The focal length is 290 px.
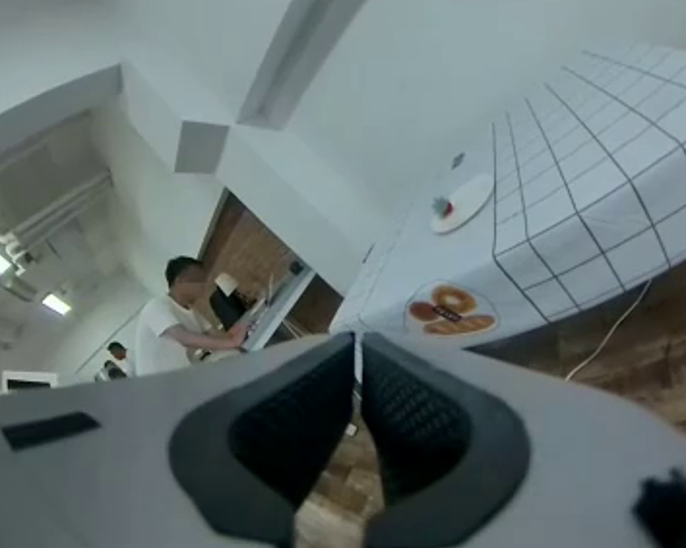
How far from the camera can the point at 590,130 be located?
0.284 metres

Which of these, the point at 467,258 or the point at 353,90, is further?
the point at 353,90

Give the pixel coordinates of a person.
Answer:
[188, 297]

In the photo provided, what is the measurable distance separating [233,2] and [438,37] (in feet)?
1.761

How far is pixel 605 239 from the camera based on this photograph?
0.248 meters

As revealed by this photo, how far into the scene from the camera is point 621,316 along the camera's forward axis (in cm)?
65.1

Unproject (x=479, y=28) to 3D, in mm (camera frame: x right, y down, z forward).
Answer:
(287, -488, 421)

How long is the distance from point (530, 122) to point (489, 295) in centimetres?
35.1

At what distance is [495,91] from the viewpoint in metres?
0.510

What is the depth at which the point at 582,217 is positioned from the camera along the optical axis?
0.249 metres

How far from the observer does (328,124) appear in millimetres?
746

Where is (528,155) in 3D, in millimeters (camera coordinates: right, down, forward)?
(299, -173, 390)

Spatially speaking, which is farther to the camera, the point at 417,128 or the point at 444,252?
the point at 417,128

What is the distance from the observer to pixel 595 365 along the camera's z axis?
65.1 cm

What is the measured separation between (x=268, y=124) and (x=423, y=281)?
2.324ft

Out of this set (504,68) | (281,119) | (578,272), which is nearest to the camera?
(578,272)

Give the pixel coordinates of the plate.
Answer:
[460,206]

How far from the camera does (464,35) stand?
17.57 inches

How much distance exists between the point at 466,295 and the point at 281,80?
2.411 ft
